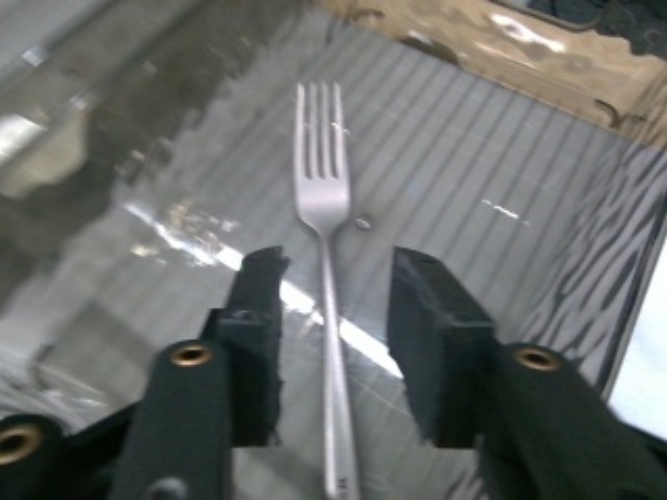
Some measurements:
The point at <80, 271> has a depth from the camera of 17.6 cm.
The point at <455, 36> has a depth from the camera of 24.0 cm.
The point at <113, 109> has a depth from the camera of 14.9 cm.
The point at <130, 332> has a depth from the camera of 16.8 cm.
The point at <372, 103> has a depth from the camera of 22.8 cm.
